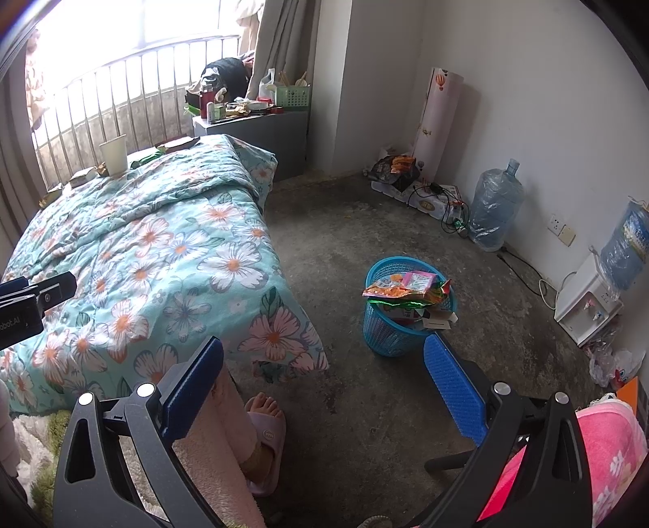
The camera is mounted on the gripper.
Query: what depth is pixel (340,458) at
Result: 0.496 m
Query: What's the depth to pixel (434,241)?
Result: 1.119 m
Query: How much farther off is pixel (337,364) than pixel (134,327)?
Result: 0.498 m
Query: Find the depth of pixel (311,332).
Result: 0.258 m
Query: From where this photo was taken, how far away is pixel (404,384)?
Result: 0.645 m
Query: Give the 3D distance separating pixel (404,384) and pixel (311,332).
Result: 0.536 m
